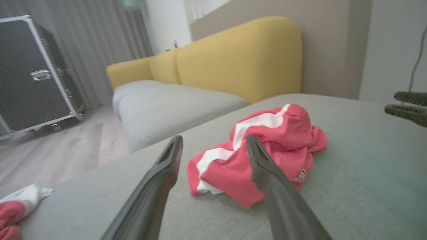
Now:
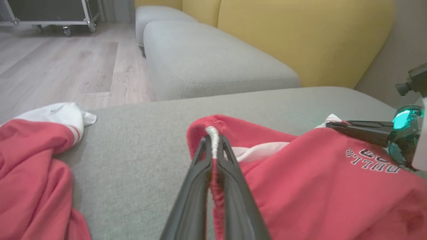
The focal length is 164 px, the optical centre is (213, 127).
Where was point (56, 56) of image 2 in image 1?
[49, 151]
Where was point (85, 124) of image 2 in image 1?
[41, 197]
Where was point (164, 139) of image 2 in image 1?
[96, 189]
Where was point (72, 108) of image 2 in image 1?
[32, 188]
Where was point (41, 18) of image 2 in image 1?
[33, 124]
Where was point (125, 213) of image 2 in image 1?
out of view
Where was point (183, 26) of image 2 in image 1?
[147, 92]
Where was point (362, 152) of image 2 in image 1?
hidden
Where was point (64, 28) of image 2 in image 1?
[54, 125]
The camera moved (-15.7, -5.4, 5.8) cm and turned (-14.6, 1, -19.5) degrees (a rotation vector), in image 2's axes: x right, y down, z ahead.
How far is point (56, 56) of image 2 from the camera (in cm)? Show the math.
Match in image 1: (49, 151)
Lens distortion: too large to triangulate
Depth by eye ≈ 133.7 cm
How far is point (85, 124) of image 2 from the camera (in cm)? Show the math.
Match in image 1: (41, 197)
Lens distortion: too large to triangulate
Depth by eye ≈ 24.5 cm
